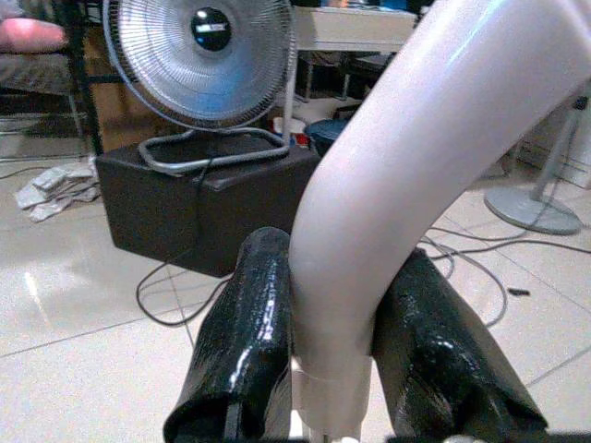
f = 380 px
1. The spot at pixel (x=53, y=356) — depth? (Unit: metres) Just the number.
0.770
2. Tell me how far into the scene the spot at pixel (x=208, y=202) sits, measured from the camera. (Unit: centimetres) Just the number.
87.7
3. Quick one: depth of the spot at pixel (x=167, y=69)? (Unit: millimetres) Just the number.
821
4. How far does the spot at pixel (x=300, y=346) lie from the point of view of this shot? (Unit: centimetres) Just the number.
7.9
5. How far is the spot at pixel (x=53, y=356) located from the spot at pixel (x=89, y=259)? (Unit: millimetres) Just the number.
298
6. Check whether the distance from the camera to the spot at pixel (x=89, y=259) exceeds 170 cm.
Nope.
